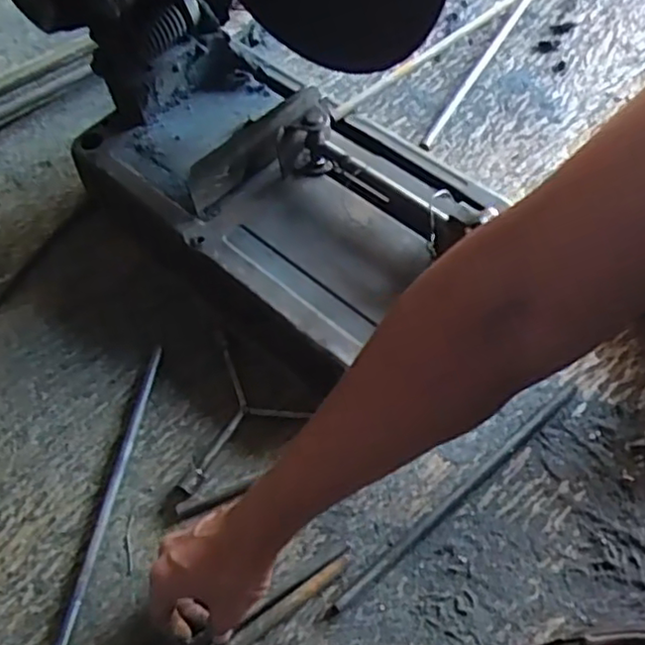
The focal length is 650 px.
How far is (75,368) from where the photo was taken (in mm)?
650

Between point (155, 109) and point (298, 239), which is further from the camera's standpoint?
point (155, 109)

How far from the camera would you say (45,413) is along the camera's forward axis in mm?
627

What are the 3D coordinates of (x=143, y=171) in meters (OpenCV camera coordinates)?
(-0.193, -0.162, 0.694)

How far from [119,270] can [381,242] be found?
0.947 ft

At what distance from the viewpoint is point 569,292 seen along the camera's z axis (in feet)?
0.97

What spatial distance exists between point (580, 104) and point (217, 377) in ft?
1.85

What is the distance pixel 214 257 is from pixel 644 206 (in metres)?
0.44

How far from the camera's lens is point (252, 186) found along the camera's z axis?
2.198 feet

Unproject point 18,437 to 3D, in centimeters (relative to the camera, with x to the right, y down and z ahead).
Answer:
(-28.7, 10.8, 61.4)

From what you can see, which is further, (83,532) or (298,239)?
(298,239)

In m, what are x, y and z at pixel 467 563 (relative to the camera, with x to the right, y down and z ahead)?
(0.121, 0.201, 0.548)

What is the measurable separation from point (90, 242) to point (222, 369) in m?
0.23

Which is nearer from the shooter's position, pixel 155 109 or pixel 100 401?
pixel 100 401

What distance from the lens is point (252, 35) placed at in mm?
911

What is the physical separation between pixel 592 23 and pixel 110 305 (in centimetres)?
74.4

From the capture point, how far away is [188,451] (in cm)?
60.2

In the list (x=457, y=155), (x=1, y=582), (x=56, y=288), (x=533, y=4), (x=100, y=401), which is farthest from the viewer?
(x=533, y=4)

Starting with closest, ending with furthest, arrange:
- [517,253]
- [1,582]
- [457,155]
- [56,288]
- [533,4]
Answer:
1. [517,253]
2. [1,582]
3. [56,288]
4. [457,155]
5. [533,4]

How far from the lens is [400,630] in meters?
0.52

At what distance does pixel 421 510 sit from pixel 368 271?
0.723 feet

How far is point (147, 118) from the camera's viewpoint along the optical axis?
72.5 centimetres

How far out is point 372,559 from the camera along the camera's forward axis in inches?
21.58
